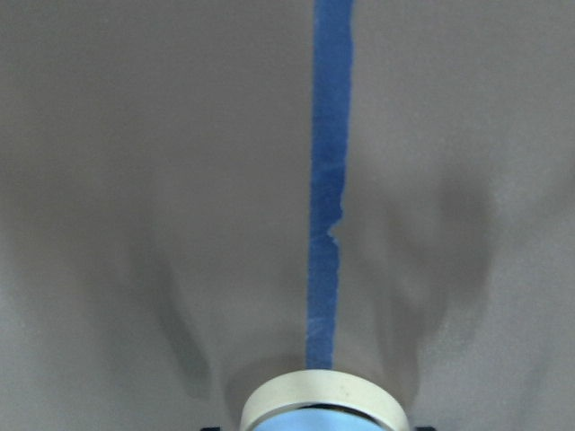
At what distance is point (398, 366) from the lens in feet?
0.491

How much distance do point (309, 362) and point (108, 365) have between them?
0.080 metres

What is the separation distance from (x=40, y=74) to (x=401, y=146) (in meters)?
0.101

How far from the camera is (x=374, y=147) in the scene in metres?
0.115

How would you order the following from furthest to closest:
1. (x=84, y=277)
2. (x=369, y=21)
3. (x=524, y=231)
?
(x=84, y=277)
(x=524, y=231)
(x=369, y=21)

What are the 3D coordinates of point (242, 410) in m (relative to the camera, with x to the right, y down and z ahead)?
(-0.018, 0.078, 0.169)

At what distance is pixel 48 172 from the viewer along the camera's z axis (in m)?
0.129

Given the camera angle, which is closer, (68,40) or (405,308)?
(68,40)

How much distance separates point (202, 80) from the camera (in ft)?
0.365

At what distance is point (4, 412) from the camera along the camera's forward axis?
0.186 m

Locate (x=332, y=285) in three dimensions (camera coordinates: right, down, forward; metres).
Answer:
(0.015, 0.022, 0.136)

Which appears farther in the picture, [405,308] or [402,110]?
[405,308]

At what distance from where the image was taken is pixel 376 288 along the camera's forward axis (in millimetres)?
136

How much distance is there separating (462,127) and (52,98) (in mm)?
113

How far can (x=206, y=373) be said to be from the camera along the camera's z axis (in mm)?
161

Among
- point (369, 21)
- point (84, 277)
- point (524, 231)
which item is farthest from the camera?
point (84, 277)

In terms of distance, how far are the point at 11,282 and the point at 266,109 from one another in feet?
0.377

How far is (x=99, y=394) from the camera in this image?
174mm

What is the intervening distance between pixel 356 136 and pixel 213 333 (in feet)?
0.287

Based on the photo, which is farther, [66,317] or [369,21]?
[66,317]

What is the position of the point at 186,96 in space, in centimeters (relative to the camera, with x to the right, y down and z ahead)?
(-2.8, -3.3, 11.4)

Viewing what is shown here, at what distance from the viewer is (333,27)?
102mm

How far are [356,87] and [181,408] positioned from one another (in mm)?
143
